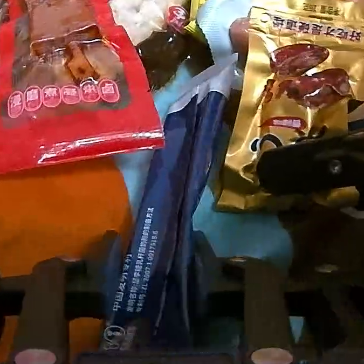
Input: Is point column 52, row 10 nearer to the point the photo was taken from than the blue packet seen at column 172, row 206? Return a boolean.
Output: False
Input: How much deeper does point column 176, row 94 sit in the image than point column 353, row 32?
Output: I'd say 65 mm.
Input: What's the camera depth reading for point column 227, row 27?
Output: Maybe 217 mm.
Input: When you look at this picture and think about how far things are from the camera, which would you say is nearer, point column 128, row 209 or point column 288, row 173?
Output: That's point column 288, row 173.
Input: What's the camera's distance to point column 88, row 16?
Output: The depth is 195 mm.
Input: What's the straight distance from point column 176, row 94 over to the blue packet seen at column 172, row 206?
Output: They're about 85 mm apart.
